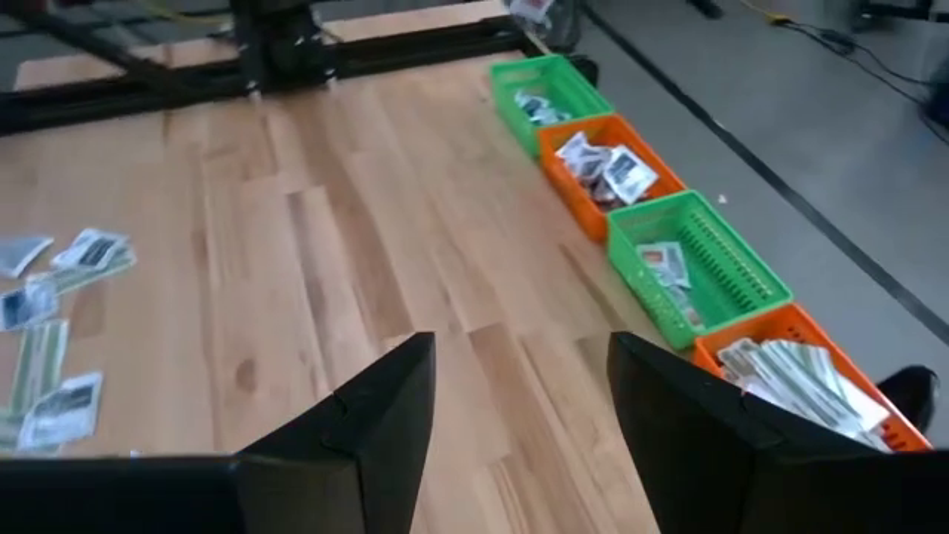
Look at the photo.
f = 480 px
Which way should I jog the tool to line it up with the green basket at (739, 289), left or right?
Right

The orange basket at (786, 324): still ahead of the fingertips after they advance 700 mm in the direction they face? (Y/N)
N

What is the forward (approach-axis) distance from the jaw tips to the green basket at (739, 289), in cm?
34.0 cm

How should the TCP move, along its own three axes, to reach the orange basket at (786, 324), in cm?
Right by 26.2 cm, down by 14.4 cm and forward by 28.9 cm

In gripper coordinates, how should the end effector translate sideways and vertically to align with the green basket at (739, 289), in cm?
Right by 24.1 cm and down by 13.2 cm

